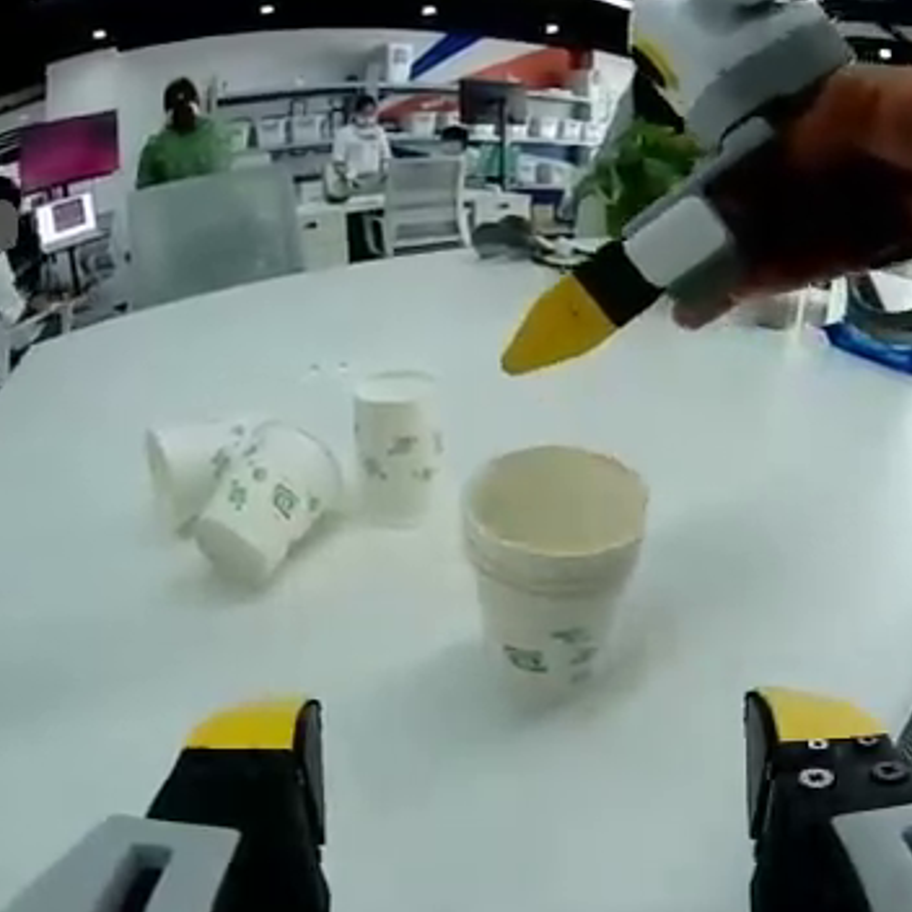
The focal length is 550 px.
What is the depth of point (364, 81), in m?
3.904
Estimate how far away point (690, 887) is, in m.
0.157
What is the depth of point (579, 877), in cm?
16.4
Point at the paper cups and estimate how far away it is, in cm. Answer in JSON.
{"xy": [553, 560], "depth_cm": 19.1}
